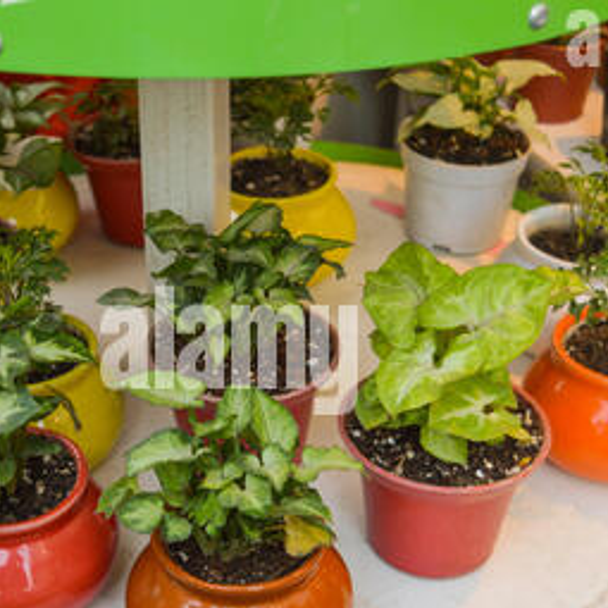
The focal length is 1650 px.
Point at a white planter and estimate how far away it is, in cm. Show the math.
Position in the image: (456, 201)
Edge pixels: (404, 203), (511, 199)
Size in pixels = sqrt((511 - 404)**2 + (203 - 199)**2) = 107 px
Actual size ~ 8.5 cm
Distance = focal length * actual size / size in pixels = 1650 * 8.5 / 107 = 131.1 cm
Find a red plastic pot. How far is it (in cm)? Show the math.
Position in the image: (435, 513)
Edge pixels: (368, 518), (506, 506)
Size in pixels = sqrt((506 - 368)**2 + (518 - 506)**2) = 139 px
Actual size ~ 8.6 cm
Distance = focal length * actual size / size in pixels = 1650 * 8.6 / 139 = 102.1 cm
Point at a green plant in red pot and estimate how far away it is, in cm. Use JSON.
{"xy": [1, 468], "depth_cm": 97.8}
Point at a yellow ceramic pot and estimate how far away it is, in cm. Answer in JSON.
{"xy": [82, 399], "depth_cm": 108.9}
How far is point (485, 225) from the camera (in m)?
1.320
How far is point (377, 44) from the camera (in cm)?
76.7
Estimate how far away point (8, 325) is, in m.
0.995
